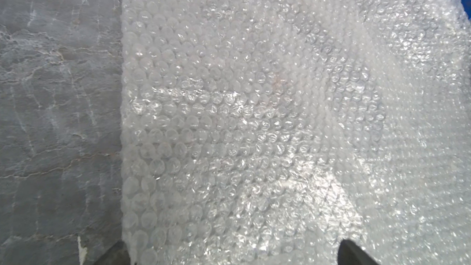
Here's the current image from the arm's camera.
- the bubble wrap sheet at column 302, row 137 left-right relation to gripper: Right.
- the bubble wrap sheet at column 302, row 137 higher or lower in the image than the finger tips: Higher.
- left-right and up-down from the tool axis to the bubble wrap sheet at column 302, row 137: Right 5.8 centimetres, down 2.6 centimetres.
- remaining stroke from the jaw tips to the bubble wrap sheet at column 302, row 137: 11.2 centimetres.
